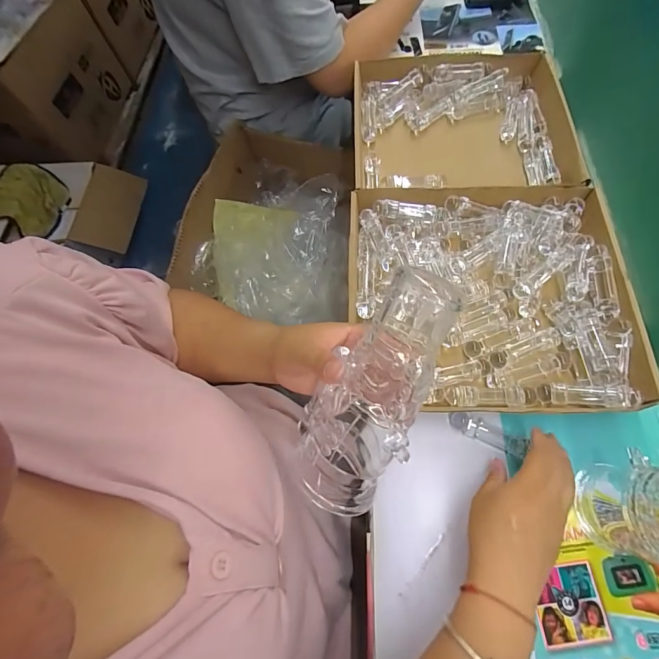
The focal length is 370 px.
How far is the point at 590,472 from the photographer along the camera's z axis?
0.383 meters

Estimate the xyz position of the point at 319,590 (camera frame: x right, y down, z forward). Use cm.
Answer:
(-0.7, 27.5, 41.5)

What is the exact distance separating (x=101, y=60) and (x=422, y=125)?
1544 millimetres

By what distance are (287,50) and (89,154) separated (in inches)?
49.13

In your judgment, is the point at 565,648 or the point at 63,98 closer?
the point at 565,648

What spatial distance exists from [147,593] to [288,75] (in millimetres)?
663

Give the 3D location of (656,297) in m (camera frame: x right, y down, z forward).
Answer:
(0.727, -0.074, 0.752)

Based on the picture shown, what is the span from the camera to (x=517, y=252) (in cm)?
45.2

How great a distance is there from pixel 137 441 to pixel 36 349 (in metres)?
0.080

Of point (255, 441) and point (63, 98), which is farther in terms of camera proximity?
point (63, 98)

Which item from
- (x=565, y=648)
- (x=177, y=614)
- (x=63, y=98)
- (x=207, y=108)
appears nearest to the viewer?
(x=177, y=614)

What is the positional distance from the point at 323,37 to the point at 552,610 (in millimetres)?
748

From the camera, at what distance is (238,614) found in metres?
0.254

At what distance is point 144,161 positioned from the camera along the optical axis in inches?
66.43

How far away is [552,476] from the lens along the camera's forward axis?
0.310m

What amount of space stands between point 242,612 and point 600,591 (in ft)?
1.079

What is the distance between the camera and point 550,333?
0.411m

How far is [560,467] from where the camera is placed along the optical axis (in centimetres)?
32.4

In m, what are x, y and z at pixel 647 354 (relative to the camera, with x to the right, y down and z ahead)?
(0.331, 0.024, 0.357)

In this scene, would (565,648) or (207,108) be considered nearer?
(565,648)

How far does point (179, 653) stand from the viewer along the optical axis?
8.77 inches

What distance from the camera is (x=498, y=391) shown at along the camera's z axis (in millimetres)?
396

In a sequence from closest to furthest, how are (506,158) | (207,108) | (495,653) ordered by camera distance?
(495,653) < (506,158) < (207,108)
